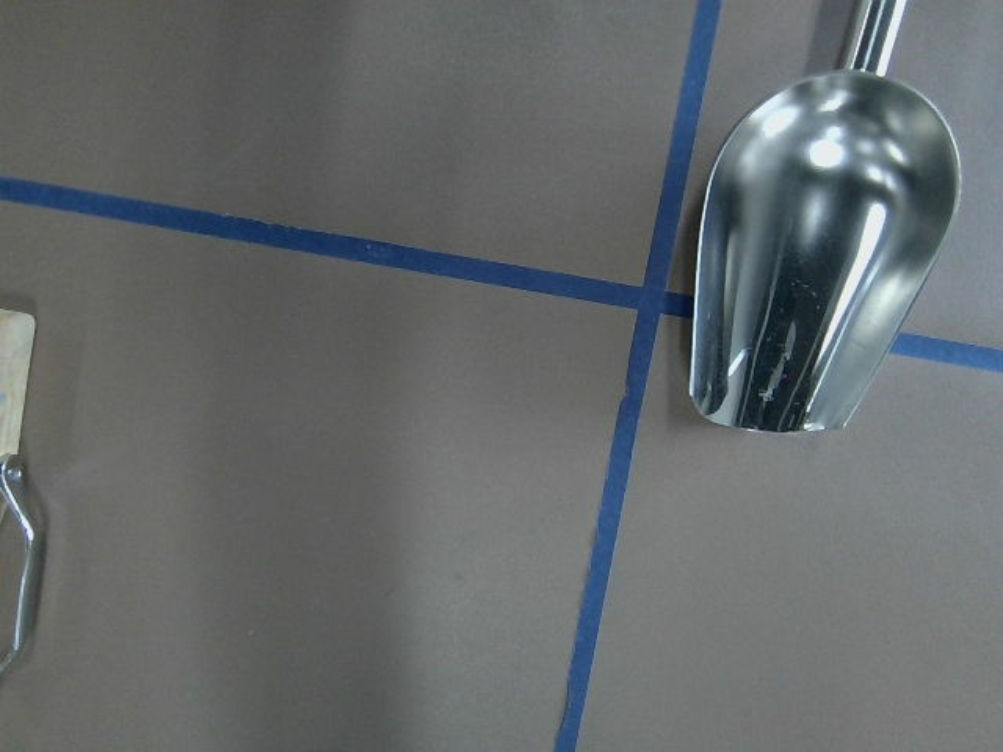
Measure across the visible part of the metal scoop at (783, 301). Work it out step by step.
True size: about 14.5 cm
Opposite edges: (726, 425), (886, 79)
Size in pixels = sqrt((886 - 726)^2 + (425 - 79)^2) = 381 px
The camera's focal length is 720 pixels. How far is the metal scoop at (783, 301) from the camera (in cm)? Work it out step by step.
Distance = focal length * true size / size in pixels = 720 * 14.5 / 381 = 27.4 cm
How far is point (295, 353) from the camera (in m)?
0.316
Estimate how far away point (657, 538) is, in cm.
32.7
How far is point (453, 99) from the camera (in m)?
0.307
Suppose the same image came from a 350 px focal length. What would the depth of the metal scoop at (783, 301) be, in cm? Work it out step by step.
Distance = focal length * true size / size in pixels = 350 * 14.5 / 381 = 13.3 cm
